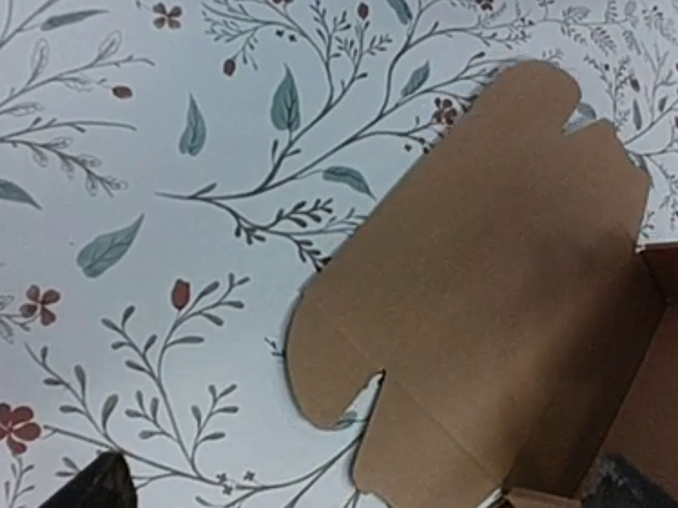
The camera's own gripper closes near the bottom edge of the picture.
<question>What is the fingertip distance to the paper box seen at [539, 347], in centimetres? Digits only.</question>
<answer>23.5</answer>
